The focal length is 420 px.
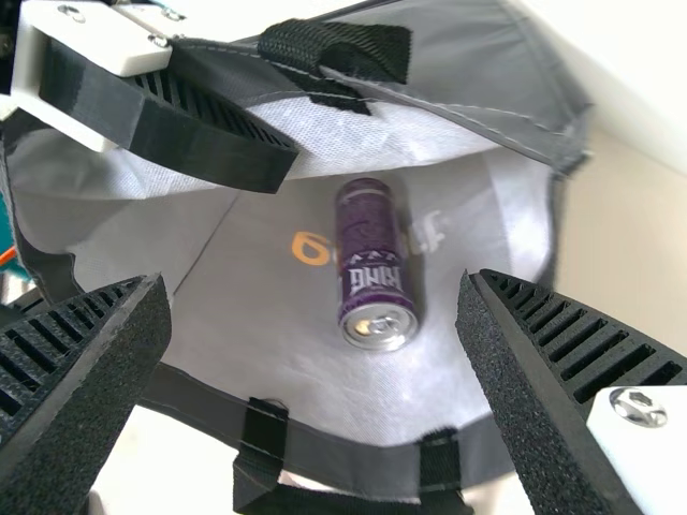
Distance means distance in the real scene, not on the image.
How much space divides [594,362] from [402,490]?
234 mm

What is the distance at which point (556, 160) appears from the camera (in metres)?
0.112

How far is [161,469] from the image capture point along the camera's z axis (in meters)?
0.351

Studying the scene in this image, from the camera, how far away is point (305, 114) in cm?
17.2

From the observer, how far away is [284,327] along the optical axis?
1.057ft

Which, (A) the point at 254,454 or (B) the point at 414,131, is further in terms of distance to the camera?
(A) the point at 254,454

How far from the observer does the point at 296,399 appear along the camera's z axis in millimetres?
274

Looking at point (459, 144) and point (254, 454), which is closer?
point (459, 144)

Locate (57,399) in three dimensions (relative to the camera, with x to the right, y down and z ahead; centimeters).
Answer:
(-4.7, 2.3, 6.8)

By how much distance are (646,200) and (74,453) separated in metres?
0.417

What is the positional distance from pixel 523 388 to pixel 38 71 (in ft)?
0.567

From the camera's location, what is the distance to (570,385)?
0.232 ft

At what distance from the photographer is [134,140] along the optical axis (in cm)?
14.6

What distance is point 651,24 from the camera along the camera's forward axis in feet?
0.993

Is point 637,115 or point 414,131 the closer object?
point 414,131

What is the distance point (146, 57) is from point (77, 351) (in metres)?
0.111

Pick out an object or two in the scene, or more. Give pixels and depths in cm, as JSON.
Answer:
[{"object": "can", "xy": [370, 259], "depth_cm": 30.7}]

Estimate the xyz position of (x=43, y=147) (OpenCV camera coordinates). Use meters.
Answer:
(-0.138, -0.050, 0.191)
